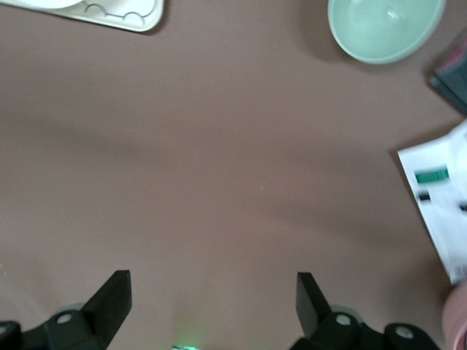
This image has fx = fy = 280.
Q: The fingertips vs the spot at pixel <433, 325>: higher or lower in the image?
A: Higher.
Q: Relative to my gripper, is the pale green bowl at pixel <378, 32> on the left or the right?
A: Right.
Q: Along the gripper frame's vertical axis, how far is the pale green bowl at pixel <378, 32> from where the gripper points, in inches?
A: 9 in up.
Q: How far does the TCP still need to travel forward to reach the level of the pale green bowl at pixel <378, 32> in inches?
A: 9 in.
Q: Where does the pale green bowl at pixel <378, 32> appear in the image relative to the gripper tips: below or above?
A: Above.
